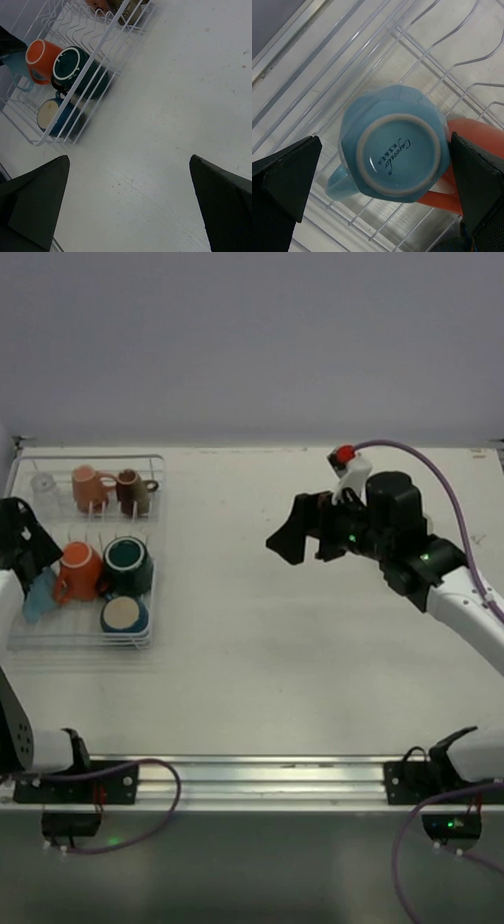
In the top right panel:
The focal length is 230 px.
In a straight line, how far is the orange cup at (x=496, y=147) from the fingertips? 3.1 inches
